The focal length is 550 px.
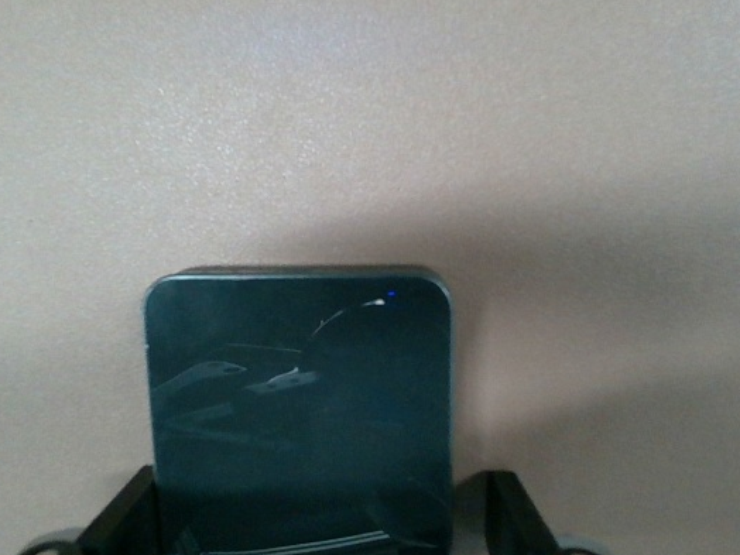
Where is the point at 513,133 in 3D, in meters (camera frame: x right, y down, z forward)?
(0.034, -0.034, 0.131)

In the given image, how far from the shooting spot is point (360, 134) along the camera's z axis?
0.133m

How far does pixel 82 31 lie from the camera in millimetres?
136

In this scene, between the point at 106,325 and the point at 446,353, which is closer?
the point at 446,353

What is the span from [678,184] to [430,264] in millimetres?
62

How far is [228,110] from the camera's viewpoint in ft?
0.444

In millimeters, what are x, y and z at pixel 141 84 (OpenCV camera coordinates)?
(-57, -48, 136)

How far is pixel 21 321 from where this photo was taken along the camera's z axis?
0.478 ft

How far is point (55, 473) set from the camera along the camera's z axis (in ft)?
0.492

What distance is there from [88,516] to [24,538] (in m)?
0.021

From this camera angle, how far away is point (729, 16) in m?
0.124

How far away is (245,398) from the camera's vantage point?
12.7 cm

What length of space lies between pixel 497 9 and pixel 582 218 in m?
0.053

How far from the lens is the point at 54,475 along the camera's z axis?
150 millimetres

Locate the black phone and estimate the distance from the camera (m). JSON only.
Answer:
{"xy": [302, 424], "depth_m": 0.127}

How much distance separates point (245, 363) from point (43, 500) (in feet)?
0.263
